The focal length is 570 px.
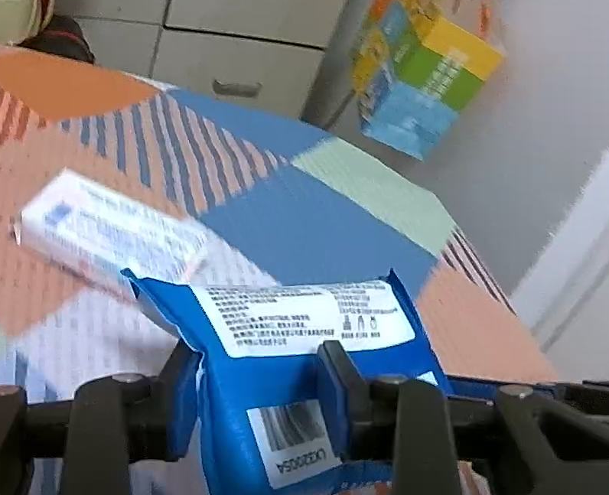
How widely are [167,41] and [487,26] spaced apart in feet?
1.820

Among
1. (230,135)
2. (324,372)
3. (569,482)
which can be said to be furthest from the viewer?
(230,135)

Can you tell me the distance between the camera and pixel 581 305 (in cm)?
75.1

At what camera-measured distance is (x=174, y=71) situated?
995 millimetres

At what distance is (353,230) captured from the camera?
357mm

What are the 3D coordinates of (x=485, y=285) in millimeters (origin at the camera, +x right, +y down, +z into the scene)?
(121, 26, 370)

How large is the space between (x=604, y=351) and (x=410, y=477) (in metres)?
0.955

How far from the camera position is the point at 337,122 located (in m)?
1.130

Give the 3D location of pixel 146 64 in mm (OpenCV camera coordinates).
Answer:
(-280, -328, 962)

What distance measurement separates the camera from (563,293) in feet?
2.364

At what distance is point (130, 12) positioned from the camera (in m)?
0.880

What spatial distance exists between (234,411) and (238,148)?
10.66 inches

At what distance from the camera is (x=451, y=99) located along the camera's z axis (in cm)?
70.5

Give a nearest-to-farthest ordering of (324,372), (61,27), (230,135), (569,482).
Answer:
1. (569,482)
2. (324,372)
3. (230,135)
4. (61,27)

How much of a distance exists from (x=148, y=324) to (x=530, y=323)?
64.0 centimetres

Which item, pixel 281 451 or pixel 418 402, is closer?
pixel 418 402

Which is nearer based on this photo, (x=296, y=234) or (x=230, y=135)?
(x=296, y=234)

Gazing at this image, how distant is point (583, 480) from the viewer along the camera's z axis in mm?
65

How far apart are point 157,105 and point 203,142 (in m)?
0.058

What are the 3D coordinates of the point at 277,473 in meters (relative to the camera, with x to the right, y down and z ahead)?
(-0.006, 0.056, 0.134)

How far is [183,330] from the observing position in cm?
14.9

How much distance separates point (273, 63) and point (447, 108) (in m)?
0.470

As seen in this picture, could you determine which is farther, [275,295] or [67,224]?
[67,224]
